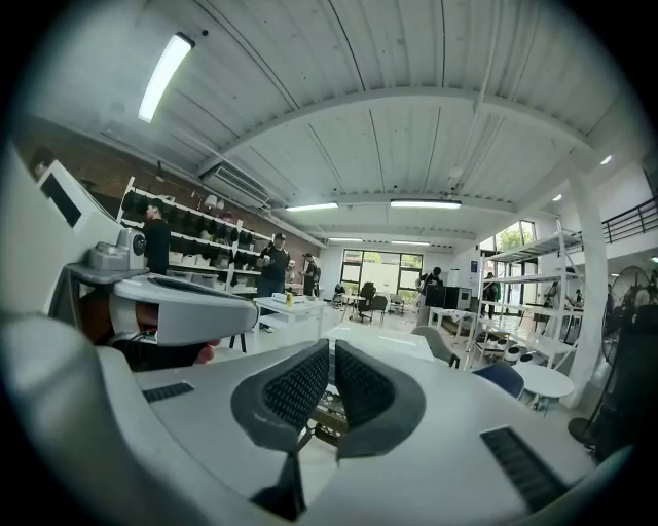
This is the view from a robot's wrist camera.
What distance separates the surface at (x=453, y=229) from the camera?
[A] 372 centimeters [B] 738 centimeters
A
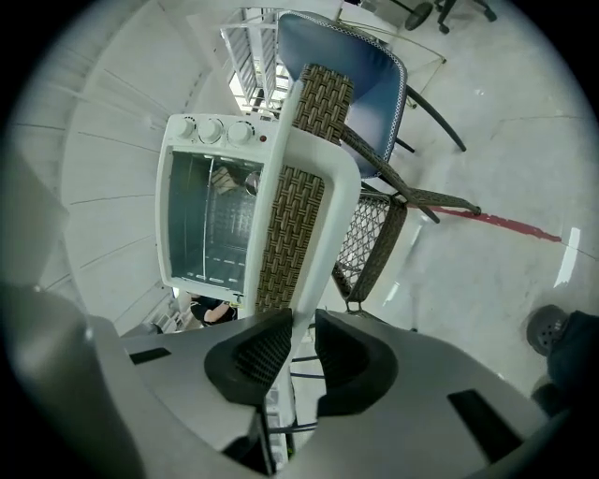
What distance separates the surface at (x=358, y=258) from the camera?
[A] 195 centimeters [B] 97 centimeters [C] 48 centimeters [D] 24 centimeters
C
